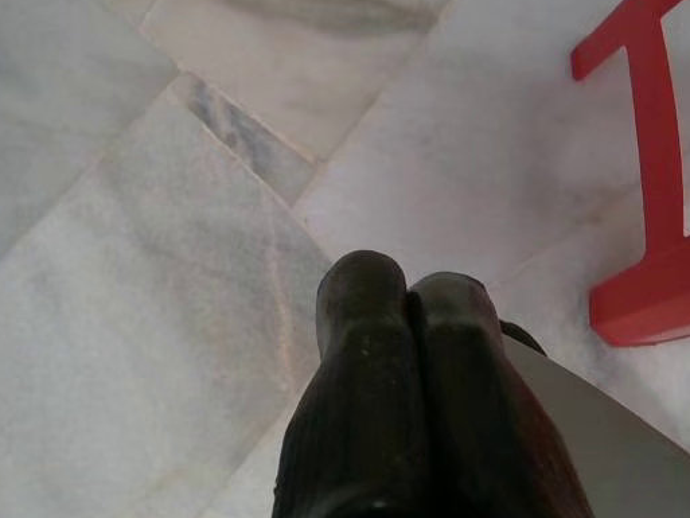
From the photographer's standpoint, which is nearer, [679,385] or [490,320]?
[490,320]

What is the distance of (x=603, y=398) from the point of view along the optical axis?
0.113 meters

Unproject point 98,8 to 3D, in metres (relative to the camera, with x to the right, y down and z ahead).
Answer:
(-0.282, -0.287, 0.629)

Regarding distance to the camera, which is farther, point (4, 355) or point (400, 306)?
point (4, 355)

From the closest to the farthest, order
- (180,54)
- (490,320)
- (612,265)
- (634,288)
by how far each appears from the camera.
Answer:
1. (490,320)
2. (634,288)
3. (612,265)
4. (180,54)

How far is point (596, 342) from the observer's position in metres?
0.524

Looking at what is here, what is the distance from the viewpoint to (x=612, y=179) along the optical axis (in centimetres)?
56.0

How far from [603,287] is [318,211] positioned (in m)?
0.294

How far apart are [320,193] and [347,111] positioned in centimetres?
9.8

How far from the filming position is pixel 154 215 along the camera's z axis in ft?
1.896

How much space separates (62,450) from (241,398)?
0.590ft

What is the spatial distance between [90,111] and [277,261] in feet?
0.895

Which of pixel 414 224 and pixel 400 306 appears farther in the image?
pixel 414 224

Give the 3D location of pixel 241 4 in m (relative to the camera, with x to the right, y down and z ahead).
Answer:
(-0.118, -0.291, 0.623)

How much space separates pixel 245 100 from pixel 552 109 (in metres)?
0.336

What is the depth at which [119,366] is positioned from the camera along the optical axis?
53.9 centimetres

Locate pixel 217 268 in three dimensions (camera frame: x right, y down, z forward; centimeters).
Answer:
(-13.2, 1.0, 56.2)

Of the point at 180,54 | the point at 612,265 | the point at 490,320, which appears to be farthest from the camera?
the point at 180,54

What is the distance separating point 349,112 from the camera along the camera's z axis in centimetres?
59.0

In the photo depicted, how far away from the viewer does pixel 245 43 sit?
61.3cm

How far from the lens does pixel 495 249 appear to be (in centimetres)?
54.9

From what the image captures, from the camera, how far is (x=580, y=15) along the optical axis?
60.3cm
